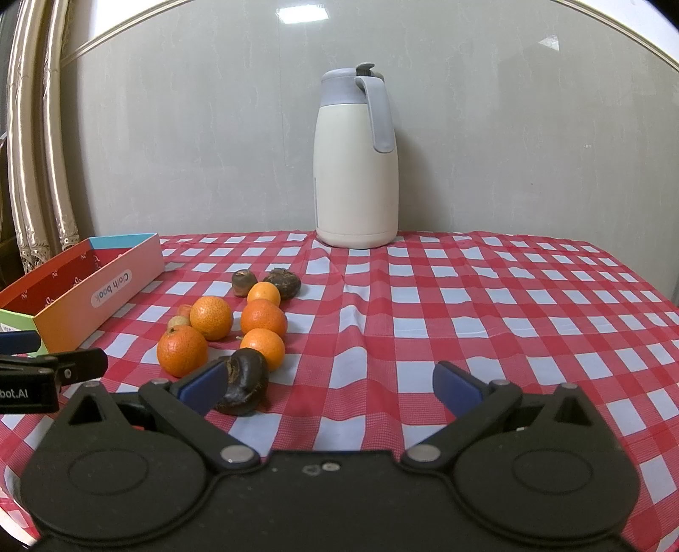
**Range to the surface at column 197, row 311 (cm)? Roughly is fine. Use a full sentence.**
The surface at column 197, row 311 is at a depth of 25 cm.

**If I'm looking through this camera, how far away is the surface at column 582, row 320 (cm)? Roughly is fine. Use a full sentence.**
From where the picture was taken, the surface at column 582, row 320 is about 25 cm away.

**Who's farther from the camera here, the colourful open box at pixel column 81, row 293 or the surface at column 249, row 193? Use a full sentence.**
As for the colourful open box at pixel column 81, row 293 and the surface at column 249, row 193, the farther away is the surface at column 249, row 193.

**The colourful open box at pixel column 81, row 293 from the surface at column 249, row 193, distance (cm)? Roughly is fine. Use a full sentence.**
The segment joining the colourful open box at pixel column 81, row 293 and the surface at column 249, row 193 has a length of 39 cm.

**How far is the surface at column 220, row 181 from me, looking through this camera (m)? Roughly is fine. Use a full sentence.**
Along the camera's viewing axis, the surface at column 220, row 181 is 0.58 m out.

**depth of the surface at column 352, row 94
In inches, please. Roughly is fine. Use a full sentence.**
From the viewpoint of this photo, the surface at column 352, row 94 is 14 in away.

